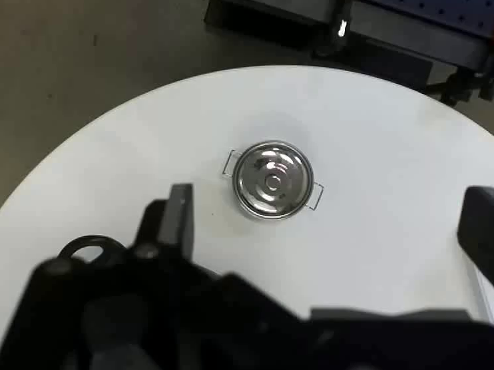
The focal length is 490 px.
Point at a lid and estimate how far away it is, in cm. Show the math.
Location: (273, 171)
Edge pixels: (233, 184), (312, 174)
Span in the image = sqrt((312 - 233)^2 + (184 - 174)^2) = 80 px
Physical span: about 9.8 cm
Depth = focal length * physical span / span in the image = 490 * 9.8 / 80 = 60.0 cm
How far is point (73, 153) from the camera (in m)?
0.64
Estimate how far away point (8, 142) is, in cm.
144.3
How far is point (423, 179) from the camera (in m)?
0.64
